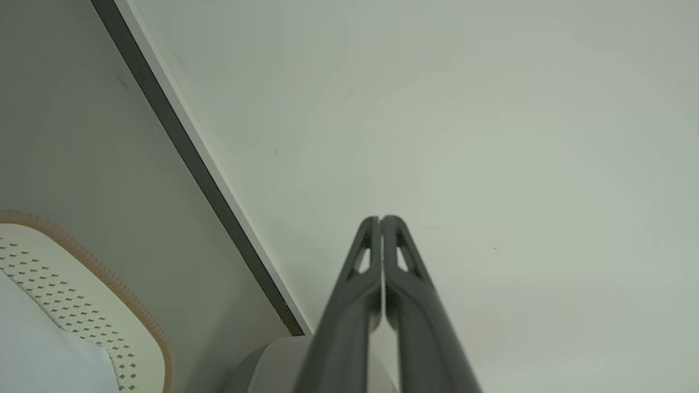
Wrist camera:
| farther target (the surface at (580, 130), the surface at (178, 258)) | The surface at (178, 258) |
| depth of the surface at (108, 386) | 446 mm |
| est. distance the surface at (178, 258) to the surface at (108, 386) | 269 mm |
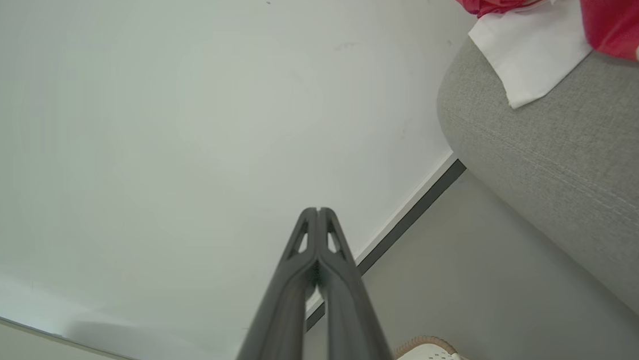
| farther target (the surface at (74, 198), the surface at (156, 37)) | The surface at (74, 198) |
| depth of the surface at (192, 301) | 848 mm |
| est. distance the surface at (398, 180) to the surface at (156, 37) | 608 mm |
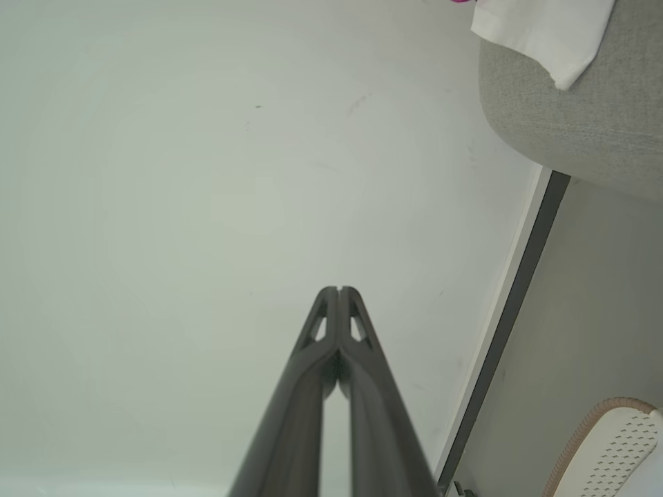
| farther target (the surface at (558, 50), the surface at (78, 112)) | The surface at (78, 112) |
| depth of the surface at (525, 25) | 234 mm |
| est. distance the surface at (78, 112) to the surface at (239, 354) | 546 mm |
